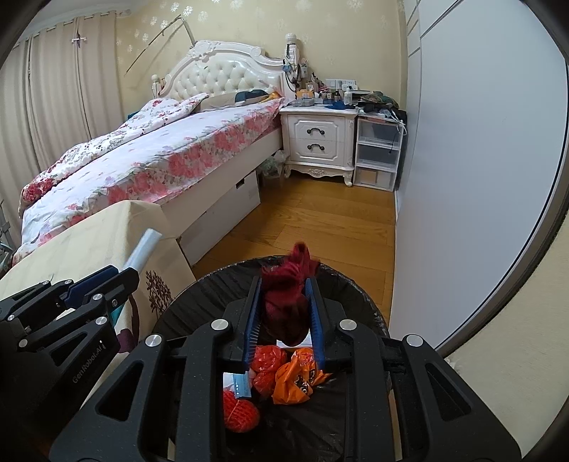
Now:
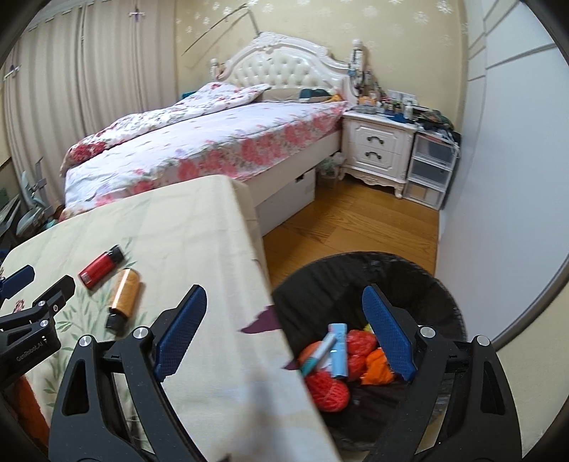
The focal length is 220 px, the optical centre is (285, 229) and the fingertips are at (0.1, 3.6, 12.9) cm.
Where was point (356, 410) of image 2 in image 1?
[270, 432]
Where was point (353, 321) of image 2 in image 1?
[260, 334]
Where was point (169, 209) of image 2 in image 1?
[80, 243]
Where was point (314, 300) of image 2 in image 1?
[209, 317]
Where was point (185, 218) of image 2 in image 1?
[89, 249]
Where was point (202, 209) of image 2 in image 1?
[102, 238]
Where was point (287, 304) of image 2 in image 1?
[180, 323]
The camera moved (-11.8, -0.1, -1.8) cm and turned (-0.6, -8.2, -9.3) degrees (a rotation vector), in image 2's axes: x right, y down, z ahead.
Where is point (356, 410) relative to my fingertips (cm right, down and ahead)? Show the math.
Match in image 1: (270, 432)
Lens distortion: too large to triangulate
Depth by eye ≈ 18.6 cm
Right of the camera ≈ 8.6 cm
Down from the camera ≈ 21.9 cm
Offset = (right, down, depth) - fingertips = (8.6, 21.9, 18.6) - (0.1, 3.6, 12.9) = (8.5, 18.3, 5.7) cm
Between the fingers? no
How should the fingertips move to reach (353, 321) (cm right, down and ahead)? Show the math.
Match in image 1: (260, 334)
Lens distortion: too large to triangulate
Depth by eye ≈ 30.0 cm
Right of the camera ≈ 10.2 cm
Down from the camera ≈ 13.9 cm
Offset = (right, down, depth) - fingertips = (10.2, 13.9, 30.0) - (0.1, 3.6, 12.9) = (10.1, 10.3, 17.1) cm
Between the fingers? no
